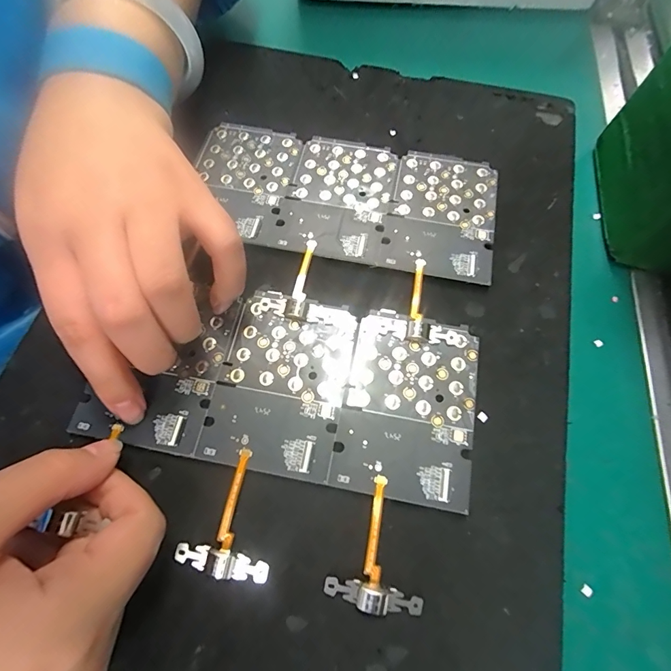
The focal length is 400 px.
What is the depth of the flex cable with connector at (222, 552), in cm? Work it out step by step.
Endpoints: (242, 449), (242, 581)
Real size ≈ 5.2 cm
Apparent size = 581 − 449 = 132 px
Depth = focal length × real size ÷ apparent size = 400 × 5.2 ÷ 132 = 15.8 cm
